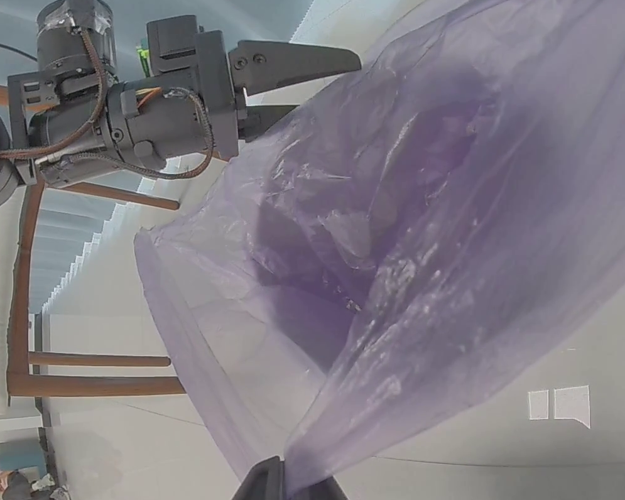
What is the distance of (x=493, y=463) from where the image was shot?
304 mm

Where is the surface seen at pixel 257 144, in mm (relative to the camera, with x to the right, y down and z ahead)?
(-35, -69, 209)

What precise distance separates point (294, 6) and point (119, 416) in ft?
4.533

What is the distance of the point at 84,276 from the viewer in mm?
1491

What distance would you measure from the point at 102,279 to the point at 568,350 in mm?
1555

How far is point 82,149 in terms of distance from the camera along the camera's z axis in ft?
0.610

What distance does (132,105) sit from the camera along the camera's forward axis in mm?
181

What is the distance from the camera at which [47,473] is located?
1.949 m

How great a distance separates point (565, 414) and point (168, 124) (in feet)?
1.474

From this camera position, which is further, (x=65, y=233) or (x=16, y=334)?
(x=65, y=233)

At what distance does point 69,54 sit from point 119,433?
4.400 ft

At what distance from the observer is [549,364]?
0.294 meters

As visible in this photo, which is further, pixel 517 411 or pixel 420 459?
pixel 420 459

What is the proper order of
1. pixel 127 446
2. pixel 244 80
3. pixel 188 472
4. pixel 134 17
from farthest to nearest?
pixel 127 446 → pixel 188 472 → pixel 134 17 → pixel 244 80

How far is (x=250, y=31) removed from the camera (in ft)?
1.847

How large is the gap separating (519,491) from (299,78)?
45.6 centimetres

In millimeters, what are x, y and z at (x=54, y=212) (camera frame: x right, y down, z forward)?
(-970, -172, 1029)

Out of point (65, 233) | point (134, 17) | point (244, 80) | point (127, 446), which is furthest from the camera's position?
point (65, 233)

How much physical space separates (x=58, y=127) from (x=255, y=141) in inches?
5.39

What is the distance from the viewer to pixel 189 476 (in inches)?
26.91

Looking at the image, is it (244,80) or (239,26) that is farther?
(239,26)

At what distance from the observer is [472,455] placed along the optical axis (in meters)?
0.322

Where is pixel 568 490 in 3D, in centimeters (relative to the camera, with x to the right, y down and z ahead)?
(29.0, 24.9, 24.2)
